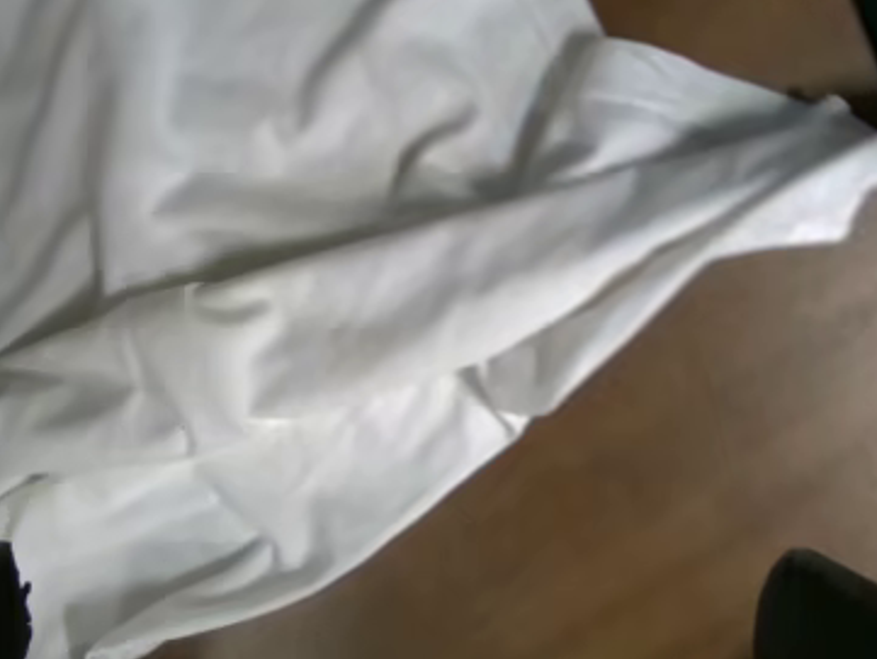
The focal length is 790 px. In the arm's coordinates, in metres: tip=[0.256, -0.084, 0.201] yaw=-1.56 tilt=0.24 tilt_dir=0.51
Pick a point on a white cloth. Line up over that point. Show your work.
White cloth: at (168, 190)
Spot straight below the gripper: (456, 284)
Gap right in the image ≈ -0.112 m
Gap up in the image ≈ 0.028 m
Image right, in the arm's axes = (cos(yaw), sin(yaw)) = (cos(-1.56), sin(-1.56)) = (0.011, -1.000)
Image up, in the arm's axes = (-sin(yaw), cos(yaw)) = (1.000, 0.011)
Move = gap right × image right + gap up × image up = -0.112 × (0.011, -1.000) + 0.028 × (1.000, 0.011) = (0.027, 0.112) m
New position = tip + move = (0.256, -0.084) + (0.027, 0.112) = (0.283, 0.028) m
Distance to move = √(0.027² + 0.112²) = 0.115 m
Lined up to begin with (within 0.02 m)? 0.115 ≥ 0.02, so no
